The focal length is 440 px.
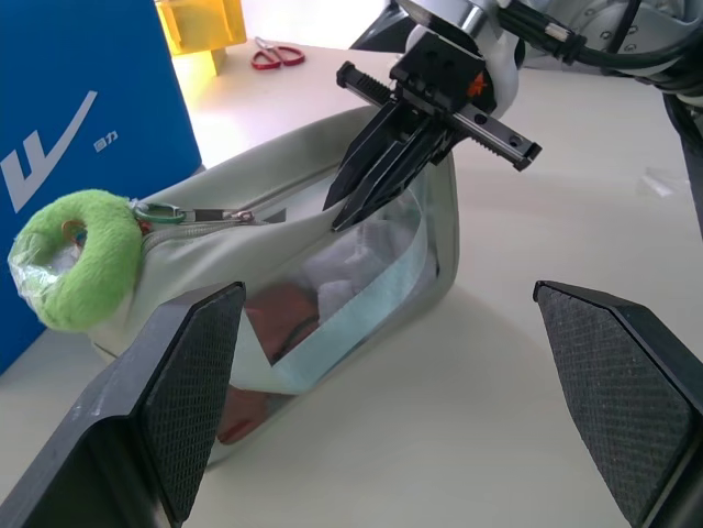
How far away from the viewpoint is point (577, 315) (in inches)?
3.32

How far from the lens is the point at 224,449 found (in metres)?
0.263

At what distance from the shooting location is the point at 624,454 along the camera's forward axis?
69mm

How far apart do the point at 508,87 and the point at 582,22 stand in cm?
6.3

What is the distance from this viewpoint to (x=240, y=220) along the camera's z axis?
8.02 inches

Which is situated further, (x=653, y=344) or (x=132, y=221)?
(x=132, y=221)

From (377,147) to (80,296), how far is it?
155 mm

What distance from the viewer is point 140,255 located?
0.184m

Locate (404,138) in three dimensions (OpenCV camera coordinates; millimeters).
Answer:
(30, -70, 237)

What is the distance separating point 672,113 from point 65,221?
0.413 meters

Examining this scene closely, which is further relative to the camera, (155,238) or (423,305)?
(423,305)

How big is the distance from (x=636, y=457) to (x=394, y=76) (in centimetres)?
20.5

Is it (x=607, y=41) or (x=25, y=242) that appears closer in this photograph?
(x=25, y=242)

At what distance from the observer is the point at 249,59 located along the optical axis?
2.395ft

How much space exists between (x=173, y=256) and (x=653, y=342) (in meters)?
0.169

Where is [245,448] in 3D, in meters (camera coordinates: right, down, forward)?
(-0.065, 0.114, 0.270)

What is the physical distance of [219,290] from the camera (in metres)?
0.091

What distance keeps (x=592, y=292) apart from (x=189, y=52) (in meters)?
0.690

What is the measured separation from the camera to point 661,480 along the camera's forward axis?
0.061 metres

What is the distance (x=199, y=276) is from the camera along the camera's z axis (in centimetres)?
17.8

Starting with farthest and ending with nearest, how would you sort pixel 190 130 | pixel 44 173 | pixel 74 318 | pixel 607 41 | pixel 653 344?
pixel 190 130 > pixel 44 173 > pixel 607 41 > pixel 74 318 > pixel 653 344

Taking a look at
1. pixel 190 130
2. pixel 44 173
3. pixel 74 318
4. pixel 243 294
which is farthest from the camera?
pixel 190 130

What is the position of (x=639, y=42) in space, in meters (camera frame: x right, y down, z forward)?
(0.169, -0.131, 0.250)
